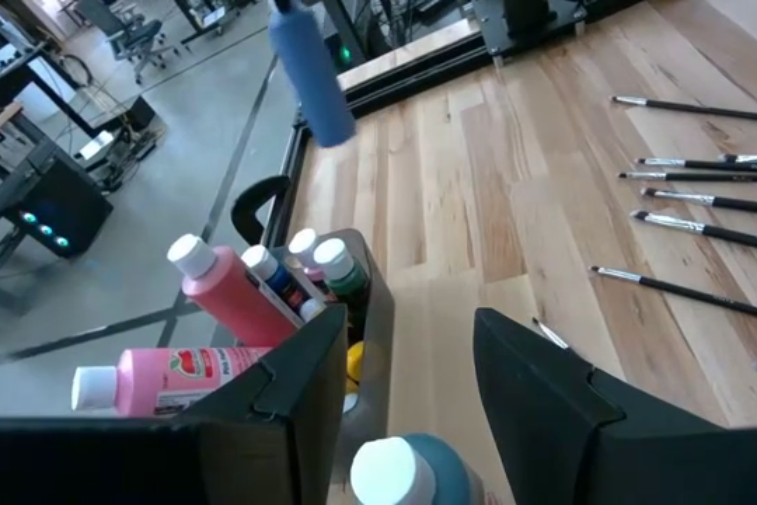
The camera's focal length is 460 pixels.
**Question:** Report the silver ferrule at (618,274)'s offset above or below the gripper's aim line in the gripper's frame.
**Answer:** Down 7.7 centimeters

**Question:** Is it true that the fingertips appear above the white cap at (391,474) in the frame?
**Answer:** Yes

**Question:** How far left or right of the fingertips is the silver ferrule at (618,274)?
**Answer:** Right 18.1 centimeters

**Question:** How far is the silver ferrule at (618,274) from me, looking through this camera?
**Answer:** ~35.0 centimeters

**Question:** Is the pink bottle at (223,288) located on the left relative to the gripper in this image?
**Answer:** Yes

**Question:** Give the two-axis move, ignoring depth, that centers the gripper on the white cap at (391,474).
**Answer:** Left 0.3 centimeters, down 7.6 centimeters

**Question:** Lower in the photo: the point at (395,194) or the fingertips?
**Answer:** The fingertips

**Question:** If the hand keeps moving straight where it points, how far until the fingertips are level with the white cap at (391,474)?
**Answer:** ~3.2 centimeters

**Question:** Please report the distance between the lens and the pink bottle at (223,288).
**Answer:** ~34.3 centimeters

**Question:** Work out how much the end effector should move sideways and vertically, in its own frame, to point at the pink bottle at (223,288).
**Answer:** Left 12.3 centimeters, down 8.4 centimeters

